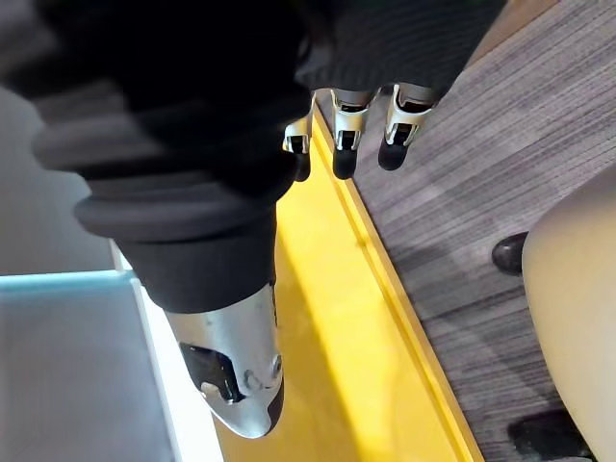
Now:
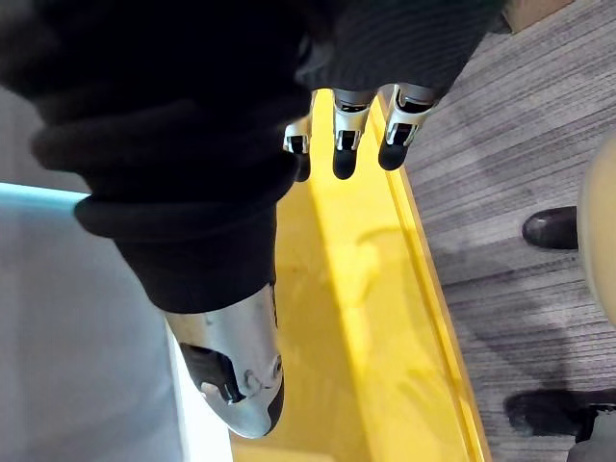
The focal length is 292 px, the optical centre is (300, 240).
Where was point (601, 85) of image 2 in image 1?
[536, 116]
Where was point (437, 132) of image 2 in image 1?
[397, 173]
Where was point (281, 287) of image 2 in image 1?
hidden
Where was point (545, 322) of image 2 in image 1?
[530, 344]
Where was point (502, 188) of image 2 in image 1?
[465, 219]
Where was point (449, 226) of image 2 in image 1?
[424, 260]
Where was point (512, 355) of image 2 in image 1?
[507, 381]
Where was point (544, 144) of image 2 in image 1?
[495, 175]
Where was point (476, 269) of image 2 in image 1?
[457, 299]
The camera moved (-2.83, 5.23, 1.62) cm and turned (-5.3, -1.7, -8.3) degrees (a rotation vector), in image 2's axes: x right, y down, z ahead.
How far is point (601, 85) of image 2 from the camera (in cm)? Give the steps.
In image 1: (536, 116)
Lens distortion: too large to triangulate
Depth by eye: about 47.9 cm
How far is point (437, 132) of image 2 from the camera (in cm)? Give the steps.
In image 1: (397, 173)
Lens distortion: small
Without the rotation = (397, 173) rotated by (5.3, 1.7, 8.3) degrees = (420, 159)
Parallax in y = 159 - 132 = 27 px
Pixels from centre = 159 - 240 = -81 px
Depth = (focal length * move down - pixels from centre * move ahead) / parallax = (292 * 5.23 - (-81) * 1.62) / 27 = (1527.16 - (-131.22)) / 27 = 1658.38 / 27 = 61.4 cm
